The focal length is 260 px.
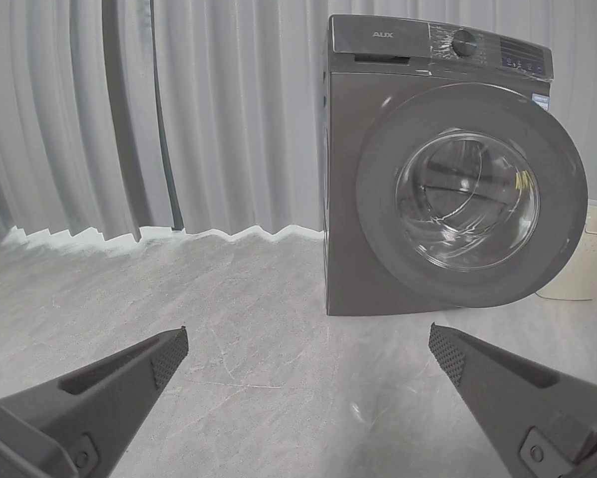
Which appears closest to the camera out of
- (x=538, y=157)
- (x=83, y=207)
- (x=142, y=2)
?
(x=538, y=157)

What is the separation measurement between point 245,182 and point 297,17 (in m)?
0.783

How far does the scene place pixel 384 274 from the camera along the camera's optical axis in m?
0.728

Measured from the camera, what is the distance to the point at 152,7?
734 millimetres

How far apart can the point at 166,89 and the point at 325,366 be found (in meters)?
1.198

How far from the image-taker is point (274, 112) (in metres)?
1.032

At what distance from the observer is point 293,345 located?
77.1 cm

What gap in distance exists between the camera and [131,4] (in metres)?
0.685

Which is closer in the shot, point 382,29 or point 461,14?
point 382,29

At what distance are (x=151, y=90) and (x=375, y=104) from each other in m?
0.974

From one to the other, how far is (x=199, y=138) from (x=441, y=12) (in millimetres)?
1208

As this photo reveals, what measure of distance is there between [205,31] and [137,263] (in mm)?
1078

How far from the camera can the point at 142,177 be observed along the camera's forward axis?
1.141 metres

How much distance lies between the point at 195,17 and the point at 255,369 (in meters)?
1.302

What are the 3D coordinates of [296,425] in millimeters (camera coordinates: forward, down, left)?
(560, 451, 6)

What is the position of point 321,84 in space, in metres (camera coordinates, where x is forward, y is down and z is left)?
(0.941, -0.632, -0.095)

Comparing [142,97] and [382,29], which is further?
[142,97]

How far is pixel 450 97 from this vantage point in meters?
0.473

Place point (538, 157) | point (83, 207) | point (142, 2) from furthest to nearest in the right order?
point (83, 207) > point (142, 2) > point (538, 157)

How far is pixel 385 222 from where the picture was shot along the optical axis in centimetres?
60.8

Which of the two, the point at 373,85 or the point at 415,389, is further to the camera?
the point at 415,389

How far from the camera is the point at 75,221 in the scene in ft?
3.853

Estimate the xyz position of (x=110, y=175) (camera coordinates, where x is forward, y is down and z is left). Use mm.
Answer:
(999, -263, 862)
